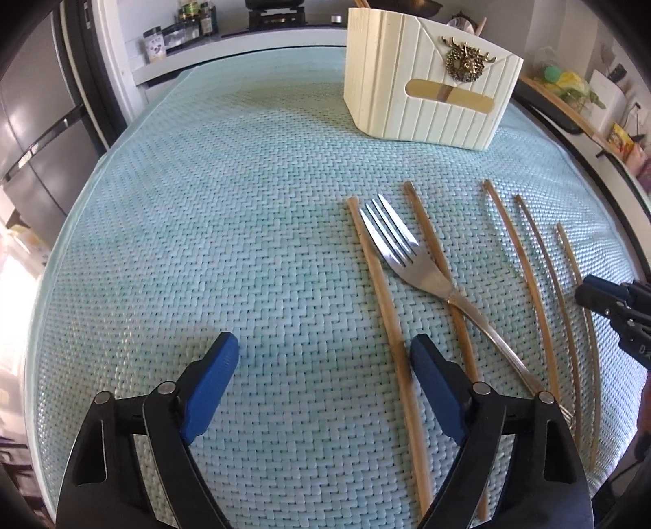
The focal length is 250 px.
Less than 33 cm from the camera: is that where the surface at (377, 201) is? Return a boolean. True
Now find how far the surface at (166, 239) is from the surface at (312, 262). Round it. Estimated: 10 cm.
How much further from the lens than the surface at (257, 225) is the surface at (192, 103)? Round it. Roughly 12 cm farther from the camera.
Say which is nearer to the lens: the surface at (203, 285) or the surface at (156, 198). Looks like the surface at (203, 285).
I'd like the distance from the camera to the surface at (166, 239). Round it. Depth: 15 cm.
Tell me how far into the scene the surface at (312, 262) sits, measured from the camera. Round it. 14 cm or so.
